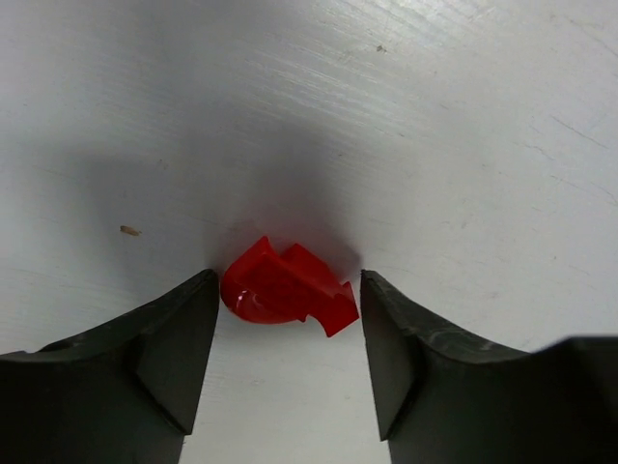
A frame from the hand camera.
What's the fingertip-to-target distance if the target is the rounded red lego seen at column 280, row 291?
About 1.7 centimeters
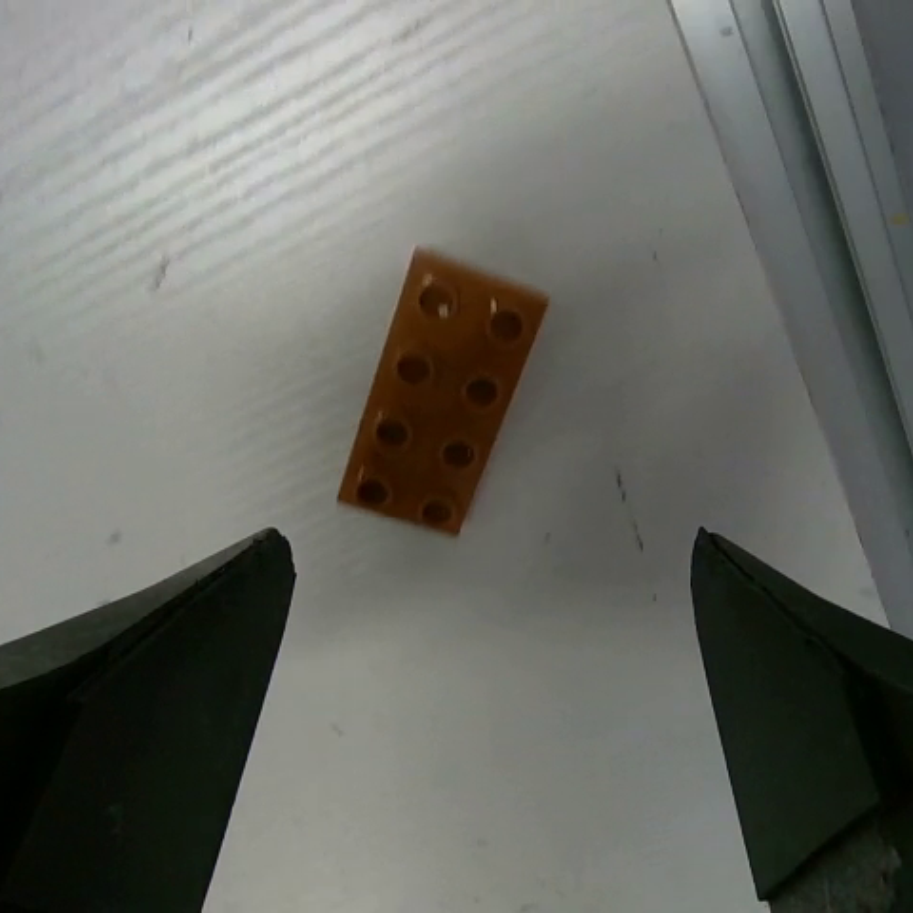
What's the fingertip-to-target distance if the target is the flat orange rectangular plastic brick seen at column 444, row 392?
About 4.2 centimeters
